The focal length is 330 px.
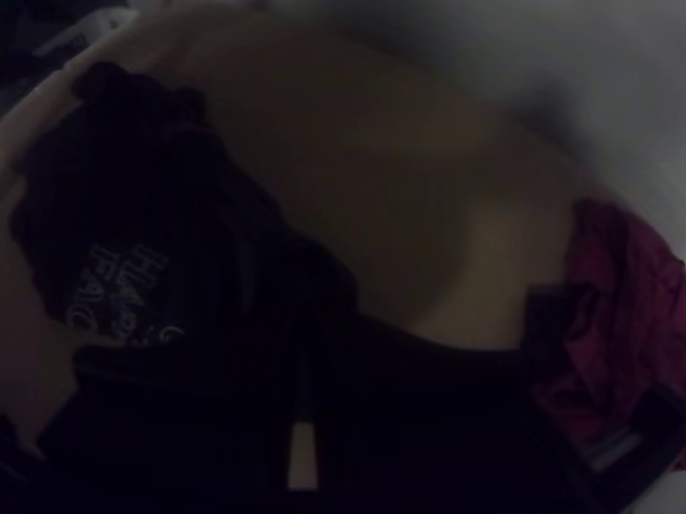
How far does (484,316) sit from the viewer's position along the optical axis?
0.908 ft

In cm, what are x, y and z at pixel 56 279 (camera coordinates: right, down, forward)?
(-26.1, 3.1, 21.7)

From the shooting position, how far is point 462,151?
13.99 inches

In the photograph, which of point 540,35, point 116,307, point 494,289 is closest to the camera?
point 116,307

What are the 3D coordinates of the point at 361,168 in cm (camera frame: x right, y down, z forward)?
(2.0, -9.3, 33.7)

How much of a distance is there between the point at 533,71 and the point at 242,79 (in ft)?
1.507

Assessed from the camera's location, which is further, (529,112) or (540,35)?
(529,112)

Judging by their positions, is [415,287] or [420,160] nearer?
[415,287]

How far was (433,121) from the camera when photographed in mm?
374

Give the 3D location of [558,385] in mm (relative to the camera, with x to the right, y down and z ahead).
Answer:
(184, 114, 217)

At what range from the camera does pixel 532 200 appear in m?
0.332

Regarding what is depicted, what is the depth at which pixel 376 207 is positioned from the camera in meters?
0.317

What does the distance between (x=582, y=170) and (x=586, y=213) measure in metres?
0.100

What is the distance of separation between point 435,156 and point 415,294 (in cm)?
16.5

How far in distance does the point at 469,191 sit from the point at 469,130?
100 millimetres

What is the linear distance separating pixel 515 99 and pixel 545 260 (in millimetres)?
328

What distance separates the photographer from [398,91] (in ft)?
1.298

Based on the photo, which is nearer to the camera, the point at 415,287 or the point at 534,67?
the point at 415,287

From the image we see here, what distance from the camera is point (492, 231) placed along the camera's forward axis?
0.312 meters

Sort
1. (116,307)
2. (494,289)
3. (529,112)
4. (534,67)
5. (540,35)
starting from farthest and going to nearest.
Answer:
1. (529,112)
2. (534,67)
3. (540,35)
4. (494,289)
5. (116,307)

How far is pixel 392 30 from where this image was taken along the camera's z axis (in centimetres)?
50.0

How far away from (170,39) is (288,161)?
0.422 metres

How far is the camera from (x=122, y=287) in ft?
0.755
